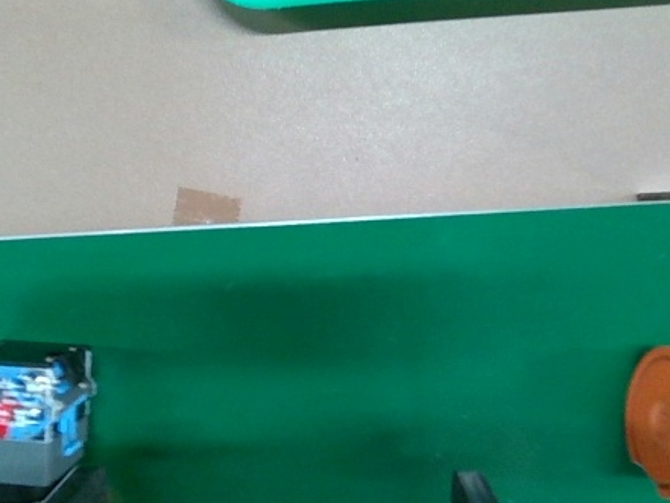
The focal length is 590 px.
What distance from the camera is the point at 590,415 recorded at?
19.6 centimetres

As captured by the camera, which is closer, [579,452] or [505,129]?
[579,452]

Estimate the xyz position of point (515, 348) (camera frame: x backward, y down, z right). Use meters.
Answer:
(-0.195, 0.032, 0.060)

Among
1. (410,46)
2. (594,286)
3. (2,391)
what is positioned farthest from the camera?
(410,46)

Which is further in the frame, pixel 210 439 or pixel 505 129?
pixel 505 129

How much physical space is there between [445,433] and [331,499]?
0.149 feet

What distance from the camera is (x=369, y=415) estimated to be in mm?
197

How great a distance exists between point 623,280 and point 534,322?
0.032 m

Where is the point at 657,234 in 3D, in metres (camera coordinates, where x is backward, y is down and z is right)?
(-0.191, -0.005, 0.104)

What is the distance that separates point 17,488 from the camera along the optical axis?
6.67 inches

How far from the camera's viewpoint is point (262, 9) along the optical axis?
0.256 meters

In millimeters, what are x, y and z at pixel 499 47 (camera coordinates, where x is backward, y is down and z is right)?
(-255, -87, 70)

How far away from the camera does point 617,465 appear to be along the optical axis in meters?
0.197

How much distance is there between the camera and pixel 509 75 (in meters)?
0.256

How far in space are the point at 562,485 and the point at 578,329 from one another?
54 millimetres

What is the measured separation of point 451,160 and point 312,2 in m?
0.088

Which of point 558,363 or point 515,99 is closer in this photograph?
point 558,363

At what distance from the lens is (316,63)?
257 millimetres

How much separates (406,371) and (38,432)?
0.374 feet

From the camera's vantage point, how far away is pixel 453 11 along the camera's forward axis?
254 millimetres

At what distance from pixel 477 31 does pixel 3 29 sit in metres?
0.208

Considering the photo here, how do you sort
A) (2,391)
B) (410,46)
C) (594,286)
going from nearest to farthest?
1. (2,391)
2. (594,286)
3. (410,46)

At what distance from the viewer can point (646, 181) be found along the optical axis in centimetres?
25.9
